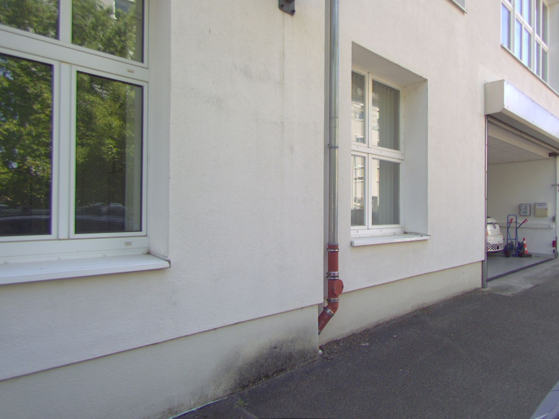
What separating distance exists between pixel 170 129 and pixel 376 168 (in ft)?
12.0

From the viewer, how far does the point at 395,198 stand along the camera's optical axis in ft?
18.7

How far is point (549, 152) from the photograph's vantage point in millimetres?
10368

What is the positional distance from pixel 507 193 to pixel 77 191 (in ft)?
42.3

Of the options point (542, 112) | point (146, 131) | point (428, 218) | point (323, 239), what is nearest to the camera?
point (146, 131)

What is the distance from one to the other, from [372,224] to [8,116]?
6285mm

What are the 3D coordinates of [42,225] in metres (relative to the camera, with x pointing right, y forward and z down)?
(-4.20, 6.38, 0.27)

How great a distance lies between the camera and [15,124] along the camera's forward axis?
6.14 metres

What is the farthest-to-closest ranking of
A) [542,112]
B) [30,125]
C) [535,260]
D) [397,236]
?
[535,260], [542,112], [30,125], [397,236]

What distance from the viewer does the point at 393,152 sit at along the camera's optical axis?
205 inches

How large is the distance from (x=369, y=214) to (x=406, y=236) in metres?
0.58

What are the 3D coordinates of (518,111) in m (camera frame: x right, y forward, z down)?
(4.51, 6.33, -1.78)

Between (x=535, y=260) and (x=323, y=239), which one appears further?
(x=535, y=260)

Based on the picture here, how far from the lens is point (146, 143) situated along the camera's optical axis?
276cm

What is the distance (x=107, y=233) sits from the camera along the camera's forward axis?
2635mm

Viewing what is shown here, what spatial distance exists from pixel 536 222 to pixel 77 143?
12838mm

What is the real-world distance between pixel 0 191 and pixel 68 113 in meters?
12.5

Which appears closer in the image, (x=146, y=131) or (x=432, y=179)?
(x=146, y=131)

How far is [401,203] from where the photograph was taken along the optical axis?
5.38m

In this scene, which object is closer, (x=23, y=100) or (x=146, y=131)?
(x=146, y=131)

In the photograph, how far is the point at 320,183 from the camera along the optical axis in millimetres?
3488

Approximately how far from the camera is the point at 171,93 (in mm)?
2533

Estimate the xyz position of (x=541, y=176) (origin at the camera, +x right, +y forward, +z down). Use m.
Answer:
(8.41, 10.75, -1.01)
